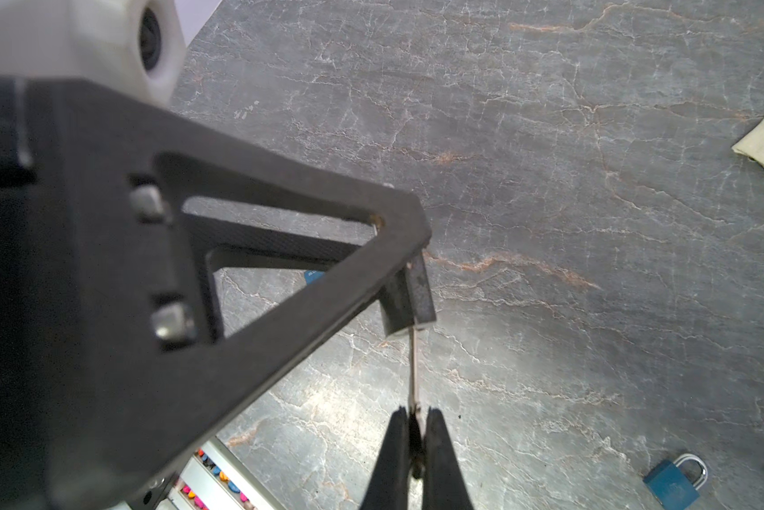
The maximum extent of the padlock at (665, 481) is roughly 45 mm.
